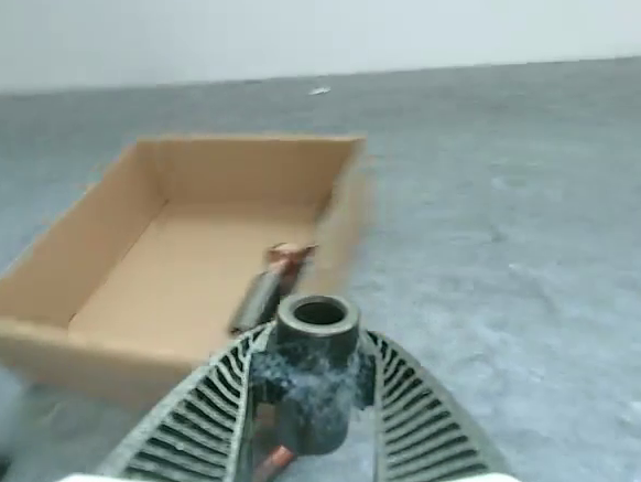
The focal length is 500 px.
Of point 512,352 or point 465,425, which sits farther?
point 512,352

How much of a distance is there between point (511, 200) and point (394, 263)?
0.269ft

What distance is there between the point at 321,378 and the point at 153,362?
4.49 inches

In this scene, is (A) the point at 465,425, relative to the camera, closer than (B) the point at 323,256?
Yes

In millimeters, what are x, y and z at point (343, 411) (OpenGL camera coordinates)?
(5, -37, -108)

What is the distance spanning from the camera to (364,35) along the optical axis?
0.428m

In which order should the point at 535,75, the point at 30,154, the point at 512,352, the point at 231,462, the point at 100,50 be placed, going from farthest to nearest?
1. the point at 100,50
2. the point at 30,154
3. the point at 535,75
4. the point at 512,352
5. the point at 231,462

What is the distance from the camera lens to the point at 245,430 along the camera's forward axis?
92 millimetres

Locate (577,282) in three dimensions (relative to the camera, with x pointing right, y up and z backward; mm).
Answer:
(125, -20, -237)

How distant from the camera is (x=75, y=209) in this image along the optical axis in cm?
28.8

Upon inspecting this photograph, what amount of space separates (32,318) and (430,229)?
0.219 m

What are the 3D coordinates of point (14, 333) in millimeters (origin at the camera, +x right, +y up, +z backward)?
(-131, -40, -220)

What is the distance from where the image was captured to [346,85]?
0.438 meters

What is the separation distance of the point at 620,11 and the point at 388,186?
22.7cm

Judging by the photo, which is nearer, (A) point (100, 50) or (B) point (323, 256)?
(B) point (323, 256)

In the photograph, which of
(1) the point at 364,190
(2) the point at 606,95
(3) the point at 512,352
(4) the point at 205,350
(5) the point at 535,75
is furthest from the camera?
(5) the point at 535,75

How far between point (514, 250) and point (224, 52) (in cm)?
34.3

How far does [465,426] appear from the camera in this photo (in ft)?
0.286

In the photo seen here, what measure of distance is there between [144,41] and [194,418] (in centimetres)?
48.4

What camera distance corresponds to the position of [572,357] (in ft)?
0.688

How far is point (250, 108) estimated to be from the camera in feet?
1.453

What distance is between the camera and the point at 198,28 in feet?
1.533

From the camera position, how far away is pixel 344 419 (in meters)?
0.109
